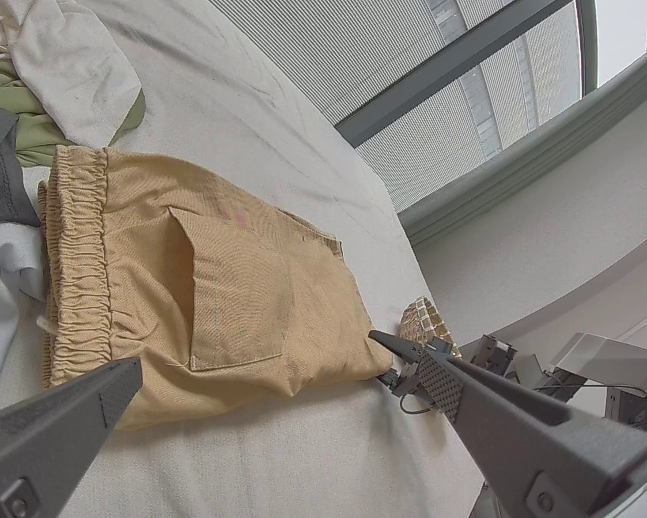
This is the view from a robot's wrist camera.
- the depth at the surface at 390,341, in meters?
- I'd estimate 0.416 meters.
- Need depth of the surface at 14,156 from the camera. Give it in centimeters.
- Its depth is about 12.3 centimeters.
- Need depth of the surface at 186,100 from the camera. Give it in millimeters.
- It's roughly 341 millimeters from the lens.
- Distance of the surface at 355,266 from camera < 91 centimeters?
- yes
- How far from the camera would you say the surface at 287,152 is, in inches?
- The surface at 287,152 sits about 22.3 inches away.
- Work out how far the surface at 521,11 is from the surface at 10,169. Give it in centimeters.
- approx 183.5 centimeters
